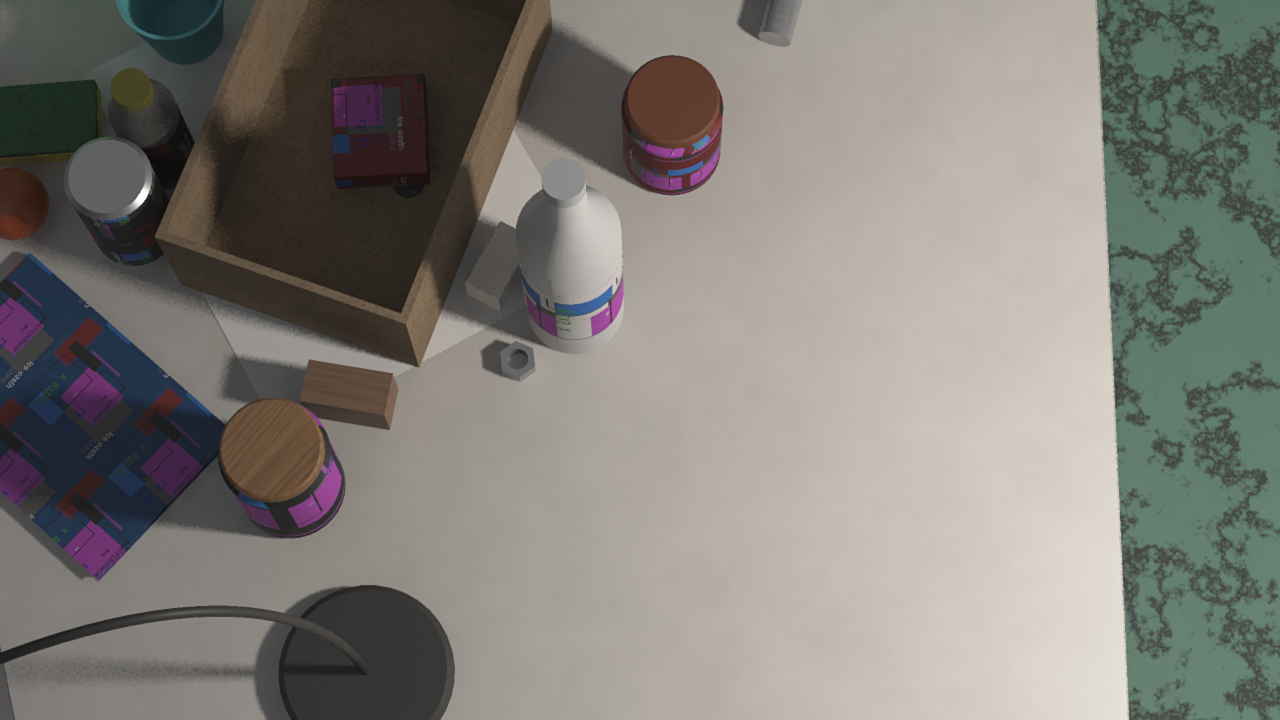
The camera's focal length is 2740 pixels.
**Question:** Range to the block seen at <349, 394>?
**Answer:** Roughly 2.08 m

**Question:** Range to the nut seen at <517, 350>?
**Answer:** Roughly 2.13 m

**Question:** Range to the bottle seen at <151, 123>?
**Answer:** Roughly 2.06 m

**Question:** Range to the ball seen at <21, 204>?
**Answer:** Roughly 2.12 m

